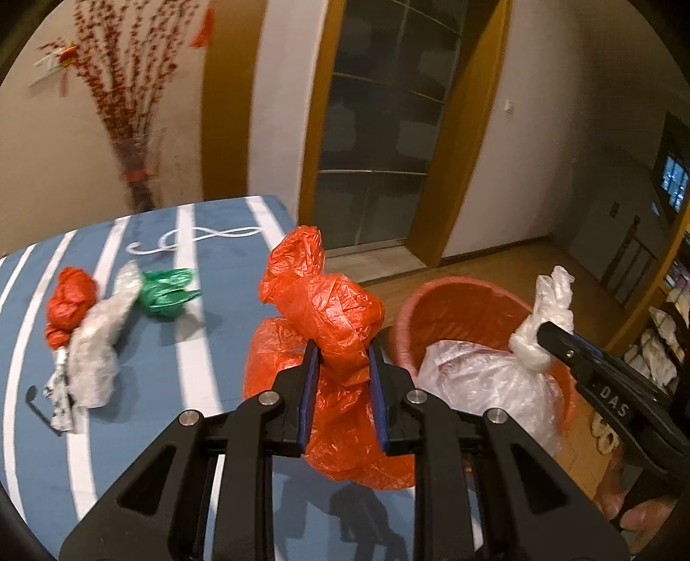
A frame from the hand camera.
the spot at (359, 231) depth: 1.66 m
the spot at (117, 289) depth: 0.20 m
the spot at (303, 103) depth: 0.75 m
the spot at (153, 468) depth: 0.04 m
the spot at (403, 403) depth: 0.07 m
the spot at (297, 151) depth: 0.86 m
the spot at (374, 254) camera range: 1.79 m
